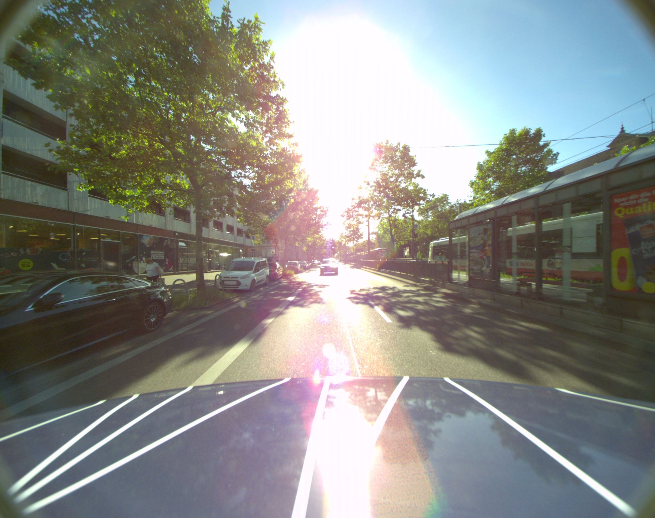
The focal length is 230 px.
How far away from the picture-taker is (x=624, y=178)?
3862 mm

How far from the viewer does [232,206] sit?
41.0 ft

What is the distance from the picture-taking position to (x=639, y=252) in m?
3.71

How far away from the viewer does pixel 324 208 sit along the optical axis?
23.5m

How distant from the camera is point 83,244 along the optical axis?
16.3 m

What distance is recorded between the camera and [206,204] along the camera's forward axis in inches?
417

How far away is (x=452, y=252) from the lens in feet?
31.5

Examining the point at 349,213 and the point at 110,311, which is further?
the point at 349,213

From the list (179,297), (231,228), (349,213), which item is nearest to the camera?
(179,297)

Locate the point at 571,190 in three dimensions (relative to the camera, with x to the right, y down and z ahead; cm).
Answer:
(529, -155, 501)

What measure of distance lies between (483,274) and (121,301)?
31.3 ft

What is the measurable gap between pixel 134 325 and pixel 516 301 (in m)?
9.12

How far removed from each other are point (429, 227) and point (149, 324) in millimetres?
58908

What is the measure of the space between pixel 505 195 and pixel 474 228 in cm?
1619

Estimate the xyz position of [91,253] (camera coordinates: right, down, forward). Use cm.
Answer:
(-1368, -45, 1328)

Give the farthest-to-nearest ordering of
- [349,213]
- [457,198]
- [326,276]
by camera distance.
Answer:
[457,198], [326,276], [349,213]

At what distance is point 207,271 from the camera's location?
2478 centimetres

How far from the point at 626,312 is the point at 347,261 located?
68.8 meters

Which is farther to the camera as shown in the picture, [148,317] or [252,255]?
[252,255]

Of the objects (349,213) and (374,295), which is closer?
(374,295)

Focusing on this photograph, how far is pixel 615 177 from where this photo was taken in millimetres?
4139

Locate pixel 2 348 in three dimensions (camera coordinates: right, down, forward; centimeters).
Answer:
(-397, 106, 280)

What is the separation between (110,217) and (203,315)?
1577cm
